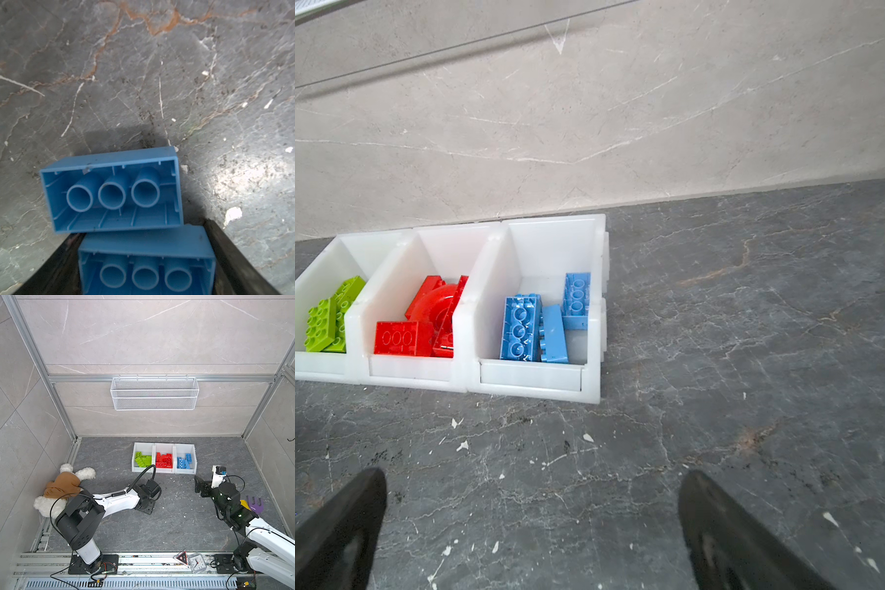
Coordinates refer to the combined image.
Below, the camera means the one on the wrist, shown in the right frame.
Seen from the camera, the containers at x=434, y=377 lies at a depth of 0.29 m.
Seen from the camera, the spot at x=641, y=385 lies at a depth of 0.31 m.
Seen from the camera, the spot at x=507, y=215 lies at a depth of 0.57 m.
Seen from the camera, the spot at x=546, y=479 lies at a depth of 0.26 m.
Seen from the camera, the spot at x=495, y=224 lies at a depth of 0.37 m.
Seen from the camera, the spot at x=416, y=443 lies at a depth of 0.28 m.
